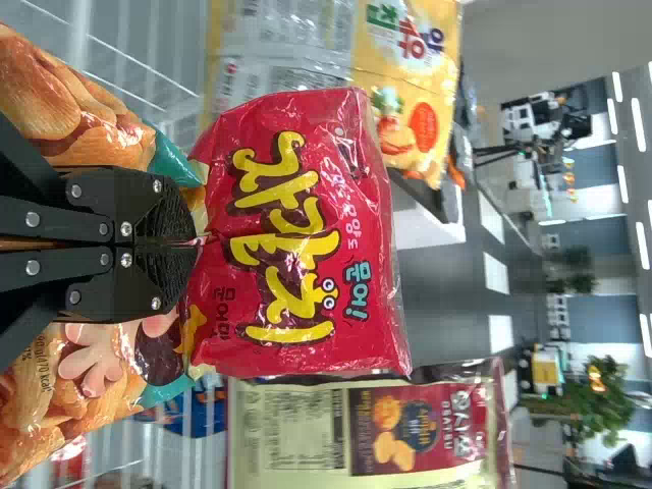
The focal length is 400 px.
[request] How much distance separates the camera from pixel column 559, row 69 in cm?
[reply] approximately 199.1 cm
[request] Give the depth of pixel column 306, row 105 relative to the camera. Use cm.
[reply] approximately 20.2 cm
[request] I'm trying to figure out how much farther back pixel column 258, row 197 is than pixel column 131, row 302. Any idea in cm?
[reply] approximately 5.4 cm
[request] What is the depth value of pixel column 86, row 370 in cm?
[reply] approximately 14.1 cm
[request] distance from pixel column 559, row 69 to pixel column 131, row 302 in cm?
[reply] approximately 238.8 cm
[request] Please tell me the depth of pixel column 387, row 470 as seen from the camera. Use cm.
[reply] approximately 30.4 cm
